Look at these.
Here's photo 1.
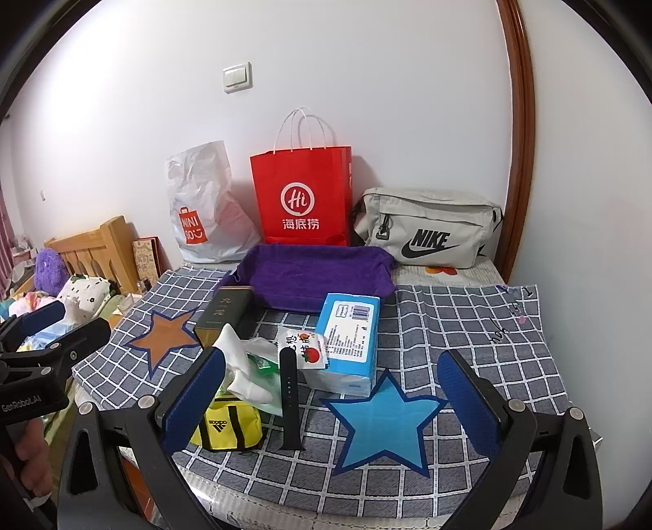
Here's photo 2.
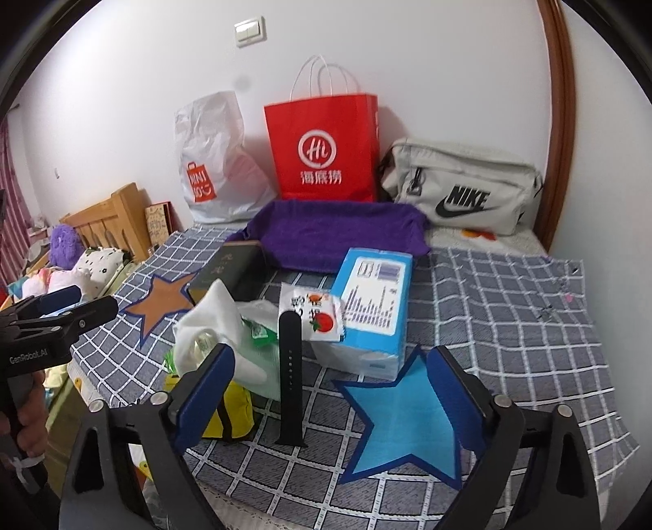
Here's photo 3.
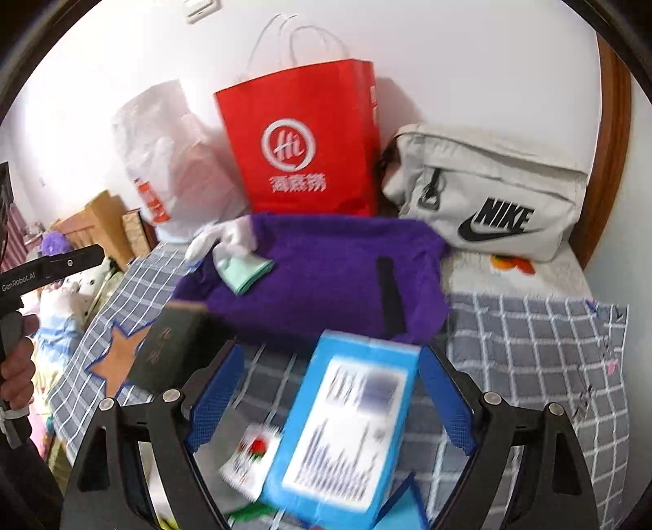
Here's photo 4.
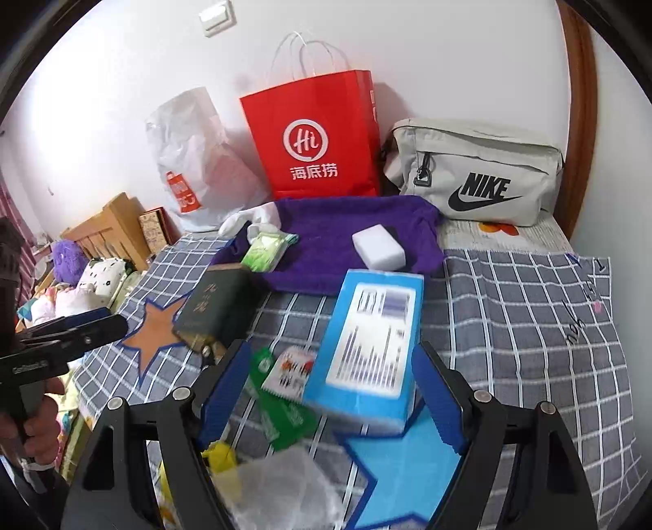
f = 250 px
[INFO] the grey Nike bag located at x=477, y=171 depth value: 34.5 cm
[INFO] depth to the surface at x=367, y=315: 24.0 cm
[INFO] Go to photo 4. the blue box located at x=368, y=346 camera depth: 21.7 cm
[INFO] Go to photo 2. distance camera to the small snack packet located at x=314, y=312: 24.1 cm
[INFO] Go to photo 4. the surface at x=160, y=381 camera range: 27.8 cm
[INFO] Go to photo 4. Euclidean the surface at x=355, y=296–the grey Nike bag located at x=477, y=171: 30.9 cm
